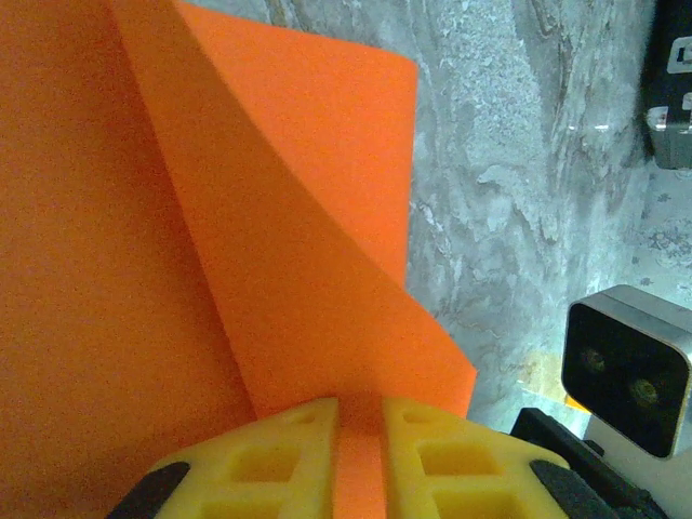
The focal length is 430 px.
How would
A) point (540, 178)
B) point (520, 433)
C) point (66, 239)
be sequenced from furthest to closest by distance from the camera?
point (540, 178), point (520, 433), point (66, 239)

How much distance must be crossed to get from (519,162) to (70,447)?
178 mm

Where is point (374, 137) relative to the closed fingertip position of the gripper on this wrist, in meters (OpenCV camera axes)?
(0.004, -0.064, 0.008)

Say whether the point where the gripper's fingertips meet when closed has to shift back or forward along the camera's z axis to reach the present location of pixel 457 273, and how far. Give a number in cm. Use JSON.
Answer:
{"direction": "forward", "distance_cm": 6.1}

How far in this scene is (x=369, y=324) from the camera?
0.09m

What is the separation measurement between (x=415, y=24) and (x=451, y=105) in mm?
28

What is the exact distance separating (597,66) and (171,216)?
26.9 cm

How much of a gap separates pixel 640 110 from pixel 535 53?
0.903 feet

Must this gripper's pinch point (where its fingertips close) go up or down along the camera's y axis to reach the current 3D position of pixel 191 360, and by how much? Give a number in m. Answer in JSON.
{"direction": "up", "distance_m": 0.017}

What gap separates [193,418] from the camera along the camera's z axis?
0.257ft

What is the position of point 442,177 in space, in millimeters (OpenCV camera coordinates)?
(29, -26, 134)

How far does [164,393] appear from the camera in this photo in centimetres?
7.3

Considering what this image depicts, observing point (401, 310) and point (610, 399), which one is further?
point (610, 399)

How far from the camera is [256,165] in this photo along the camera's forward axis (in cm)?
7.2

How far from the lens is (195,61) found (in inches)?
2.53

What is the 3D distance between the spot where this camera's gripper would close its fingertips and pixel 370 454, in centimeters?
0.9

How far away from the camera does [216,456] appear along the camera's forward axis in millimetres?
65

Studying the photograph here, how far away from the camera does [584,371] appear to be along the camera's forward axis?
16.0cm

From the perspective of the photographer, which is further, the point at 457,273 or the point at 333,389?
the point at 457,273

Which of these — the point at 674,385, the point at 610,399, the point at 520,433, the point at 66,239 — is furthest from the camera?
the point at 520,433

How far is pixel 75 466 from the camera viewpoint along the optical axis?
6.5 centimetres

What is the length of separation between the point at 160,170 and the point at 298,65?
0.03m

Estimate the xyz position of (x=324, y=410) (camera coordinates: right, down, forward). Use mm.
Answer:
(-5, 29, 81)

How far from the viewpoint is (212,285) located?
7.6 cm

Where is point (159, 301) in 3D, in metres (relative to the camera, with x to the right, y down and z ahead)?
(-0.032, 0.007, 0.070)
